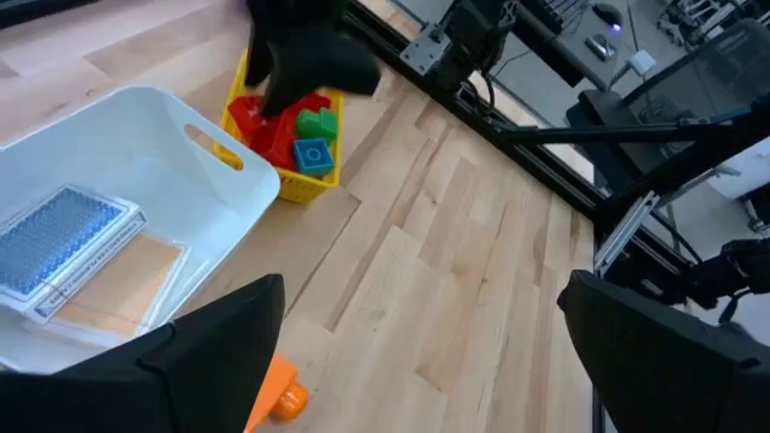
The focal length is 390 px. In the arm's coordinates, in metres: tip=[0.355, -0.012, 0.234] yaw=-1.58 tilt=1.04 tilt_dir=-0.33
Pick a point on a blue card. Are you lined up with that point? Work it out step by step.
Blue card: at (60, 238)
Spot straight below the gripper: (246, 414)
Error right in the picture ≈ -0.147 m
Error up in the picture ≈ 0.089 m
Picture right, in the arm's axes = (cos(yaw), sin(yaw)) = (cos(-1.58), sin(-1.58)) = (-0.009, -1.000)
Picture up, in the arm's axes = (-sin(yaw), cos(yaw)) = (1.000, -0.009)
Move = error right * picture right + error up * picture up = -0.147 * (-0.009, -1.000) + 0.089 * (1.000, -0.009) = (0.090, 0.146) m
Target = tip + move = (0.355, -0.012) + (0.090, 0.146) = (0.445, 0.134) m
Length of the move = sqrt(0.090^2 + 0.146^2) = 0.172 m
Lined up (within 0.02 m)? 0.172 >= 0.02, so no
